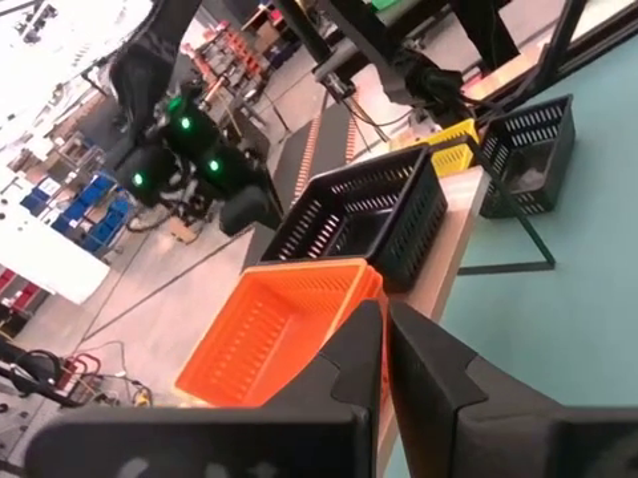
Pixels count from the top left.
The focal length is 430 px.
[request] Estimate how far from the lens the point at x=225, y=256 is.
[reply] It's 3.535 meters away.
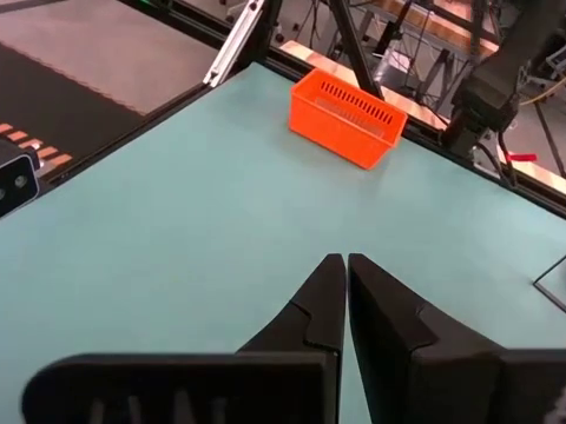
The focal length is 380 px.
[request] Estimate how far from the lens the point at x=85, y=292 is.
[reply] It's 0.289 meters away.
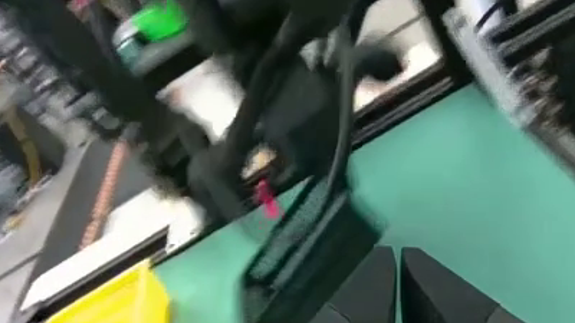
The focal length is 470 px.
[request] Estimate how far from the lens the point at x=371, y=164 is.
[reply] It's 0.552 meters away.
